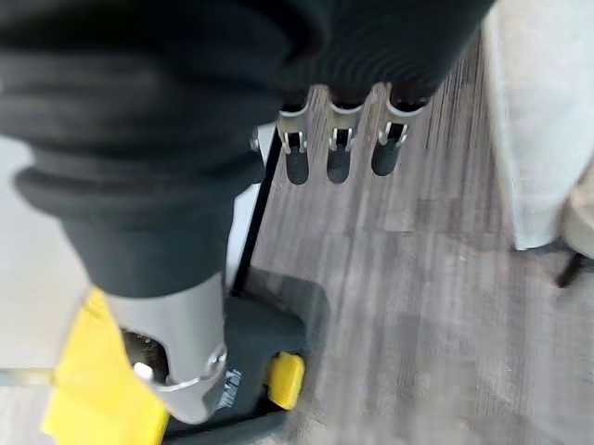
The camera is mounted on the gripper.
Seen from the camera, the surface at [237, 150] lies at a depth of 5.9 centimetres.
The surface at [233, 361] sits 56.3 centimetres from the camera.
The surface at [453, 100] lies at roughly 70.6 centimetres from the camera.
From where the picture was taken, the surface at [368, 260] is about 70.1 centimetres away.
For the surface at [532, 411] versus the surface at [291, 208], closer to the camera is the surface at [532, 411].
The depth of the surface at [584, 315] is 46.0 centimetres.
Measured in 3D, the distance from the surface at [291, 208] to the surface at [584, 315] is 66.4 centimetres.
